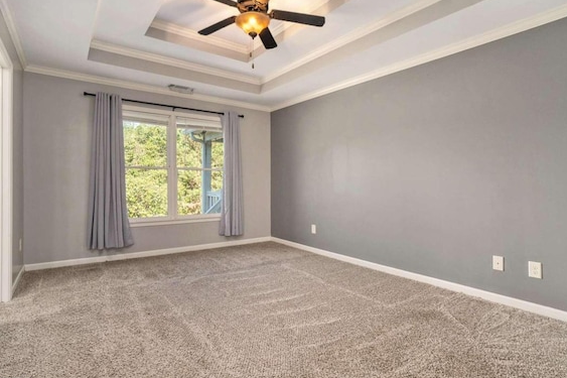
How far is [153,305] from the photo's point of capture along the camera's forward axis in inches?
104

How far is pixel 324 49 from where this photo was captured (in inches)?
141

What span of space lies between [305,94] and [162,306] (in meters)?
3.40

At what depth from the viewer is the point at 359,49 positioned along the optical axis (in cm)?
320

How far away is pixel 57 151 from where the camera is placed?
383cm

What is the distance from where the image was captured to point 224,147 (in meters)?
5.00

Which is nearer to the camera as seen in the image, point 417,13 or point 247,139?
point 417,13

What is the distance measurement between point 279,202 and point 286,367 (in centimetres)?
370

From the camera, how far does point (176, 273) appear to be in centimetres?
358

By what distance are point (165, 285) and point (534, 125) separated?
353cm

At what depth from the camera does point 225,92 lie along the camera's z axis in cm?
460

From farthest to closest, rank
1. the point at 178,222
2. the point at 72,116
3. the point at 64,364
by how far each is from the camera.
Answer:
the point at 178,222
the point at 72,116
the point at 64,364

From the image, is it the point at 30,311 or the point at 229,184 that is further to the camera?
the point at 229,184

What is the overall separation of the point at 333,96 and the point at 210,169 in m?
2.19

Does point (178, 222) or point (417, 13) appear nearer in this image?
point (417, 13)

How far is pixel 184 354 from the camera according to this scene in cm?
190

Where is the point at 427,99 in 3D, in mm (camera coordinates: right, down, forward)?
(1479, -920, 3216)

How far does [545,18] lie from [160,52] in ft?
12.1

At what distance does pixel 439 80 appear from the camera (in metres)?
3.11

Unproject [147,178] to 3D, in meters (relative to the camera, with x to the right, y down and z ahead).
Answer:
(-1.90, -0.14, 4.47)

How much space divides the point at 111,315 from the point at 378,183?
9.66 feet

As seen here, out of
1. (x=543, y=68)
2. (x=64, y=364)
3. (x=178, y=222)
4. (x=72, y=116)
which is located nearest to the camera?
(x=64, y=364)

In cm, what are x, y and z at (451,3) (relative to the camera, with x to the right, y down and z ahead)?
(131, -144, 243)
